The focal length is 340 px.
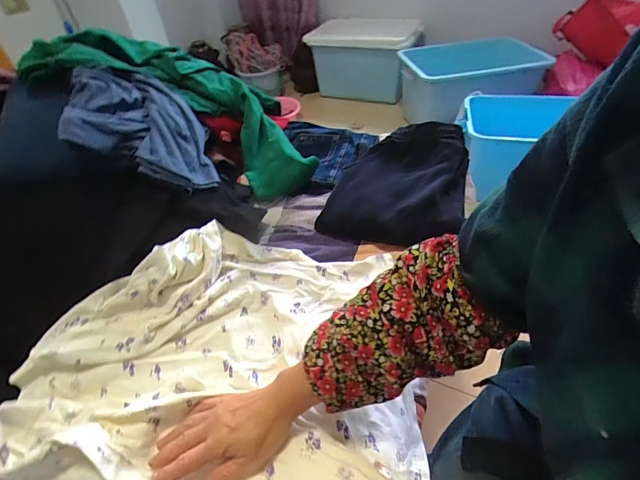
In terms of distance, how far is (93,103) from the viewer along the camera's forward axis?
20.29 inches

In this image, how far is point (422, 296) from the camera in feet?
0.966

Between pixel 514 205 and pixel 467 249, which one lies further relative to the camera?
pixel 467 249

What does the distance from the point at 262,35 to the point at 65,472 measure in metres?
2.170

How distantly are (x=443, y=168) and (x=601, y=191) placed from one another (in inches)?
18.90

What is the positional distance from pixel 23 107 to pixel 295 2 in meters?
1.679

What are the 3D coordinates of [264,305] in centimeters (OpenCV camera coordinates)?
(-8.1, 9.6, 50.2)

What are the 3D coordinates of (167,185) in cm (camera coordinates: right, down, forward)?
(-24.6, -8.8, 55.1)

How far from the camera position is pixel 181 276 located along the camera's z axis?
0.506 m

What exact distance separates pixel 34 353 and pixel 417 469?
0.493m

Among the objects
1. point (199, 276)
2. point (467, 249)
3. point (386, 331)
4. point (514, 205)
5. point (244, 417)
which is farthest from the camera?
point (199, 276)

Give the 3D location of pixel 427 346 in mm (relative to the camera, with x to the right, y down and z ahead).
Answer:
(97, 96, 309)

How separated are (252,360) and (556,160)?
397mm

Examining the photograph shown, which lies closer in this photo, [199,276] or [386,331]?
[386,331]

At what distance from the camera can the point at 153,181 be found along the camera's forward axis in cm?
54.4

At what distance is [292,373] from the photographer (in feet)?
1.242

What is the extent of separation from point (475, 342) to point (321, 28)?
6.605 ft

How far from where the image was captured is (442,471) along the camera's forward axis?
0.379 metres

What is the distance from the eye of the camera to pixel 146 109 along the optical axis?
567 mm

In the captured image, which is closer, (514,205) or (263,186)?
(514,205)

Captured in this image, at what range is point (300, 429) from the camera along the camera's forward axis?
0.381 m

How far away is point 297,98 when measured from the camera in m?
1.998

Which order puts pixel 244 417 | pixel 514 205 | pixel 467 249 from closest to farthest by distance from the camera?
pixel 514 205, pixel 467 249, pixel 244 417
